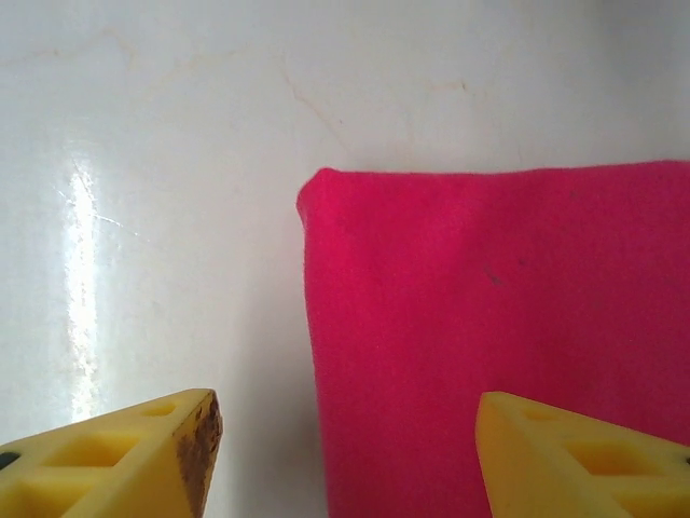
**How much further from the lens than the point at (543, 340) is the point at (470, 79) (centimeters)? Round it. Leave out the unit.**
2

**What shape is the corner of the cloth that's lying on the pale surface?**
It is roughly a right angle with a slightly rounded, raised tip.

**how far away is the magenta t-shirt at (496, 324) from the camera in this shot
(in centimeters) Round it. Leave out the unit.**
12

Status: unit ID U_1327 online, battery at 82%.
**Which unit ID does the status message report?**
U_1327

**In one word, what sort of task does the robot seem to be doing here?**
Folding

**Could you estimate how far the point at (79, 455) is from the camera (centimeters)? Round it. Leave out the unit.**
7

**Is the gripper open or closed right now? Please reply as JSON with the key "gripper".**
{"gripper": "open"}

